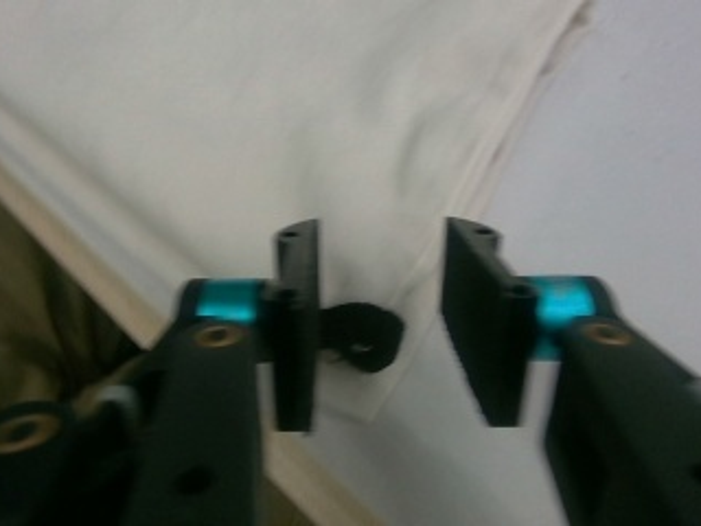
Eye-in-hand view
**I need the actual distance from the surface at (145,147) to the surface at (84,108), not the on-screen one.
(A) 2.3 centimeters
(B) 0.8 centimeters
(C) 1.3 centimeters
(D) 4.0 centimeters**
(D) 4.0 centimeters

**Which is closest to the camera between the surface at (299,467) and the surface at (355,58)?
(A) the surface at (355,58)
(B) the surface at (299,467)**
(B) the surface at (299,467)

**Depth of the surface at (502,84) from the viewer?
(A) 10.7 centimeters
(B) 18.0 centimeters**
(B) 18.0 centimeters

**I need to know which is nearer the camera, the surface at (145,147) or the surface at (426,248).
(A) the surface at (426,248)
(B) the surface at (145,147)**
(A) the surface at (426,248)

